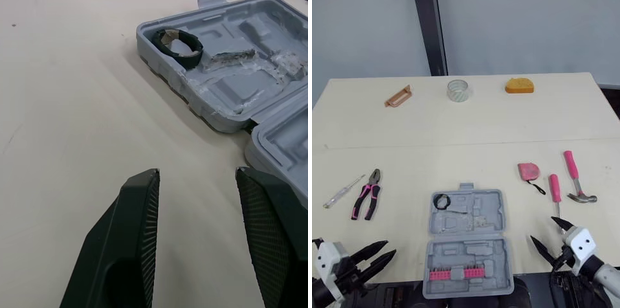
Prompt: The case seen at (261, 92) is how far from the spot at (257, 265)?
Response: Straight line: 165 mm.

Prompt: So how much further back is the spot at (56, 63) than the spot at (257, 265), then?
Response: Roughly 128 mm.

Prompt: Depth reading at the case seen at (261, 92)?
Response: Roughly 210 mm from the viewpoint.

